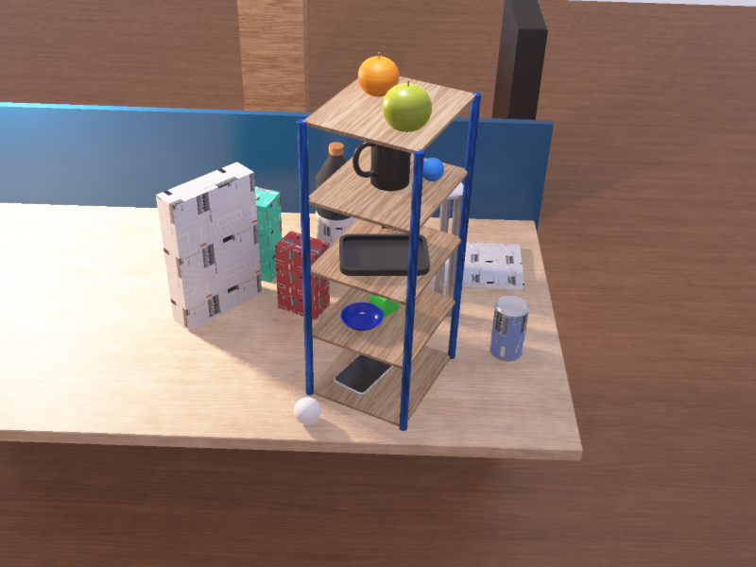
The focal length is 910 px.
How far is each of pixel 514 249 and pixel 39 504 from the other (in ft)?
4.867

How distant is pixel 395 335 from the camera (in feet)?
5.432

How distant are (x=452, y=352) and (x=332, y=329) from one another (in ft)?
0.932

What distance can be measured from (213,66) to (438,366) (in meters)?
3.523

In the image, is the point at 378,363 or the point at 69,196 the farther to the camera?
the point at 69,196

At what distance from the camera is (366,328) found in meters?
1.639

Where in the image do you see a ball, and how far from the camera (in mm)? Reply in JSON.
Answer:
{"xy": [433, 169], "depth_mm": 1515}

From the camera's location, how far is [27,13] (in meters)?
5.458

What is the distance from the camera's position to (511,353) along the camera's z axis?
1811 millimetres

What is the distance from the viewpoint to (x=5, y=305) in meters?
1.932

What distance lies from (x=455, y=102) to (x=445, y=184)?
14.3 centimetres

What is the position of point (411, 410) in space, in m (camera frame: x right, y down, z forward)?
(0.063, 0.237, 1.701)

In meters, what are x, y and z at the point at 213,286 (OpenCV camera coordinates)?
(-0.339, 0.007, 1.869)

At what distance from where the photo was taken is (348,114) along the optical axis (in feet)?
4.663

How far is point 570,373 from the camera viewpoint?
2.998m

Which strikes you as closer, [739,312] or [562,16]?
[739,312]

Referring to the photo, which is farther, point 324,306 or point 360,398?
point 324,306

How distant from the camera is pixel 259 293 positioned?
6.497 feet
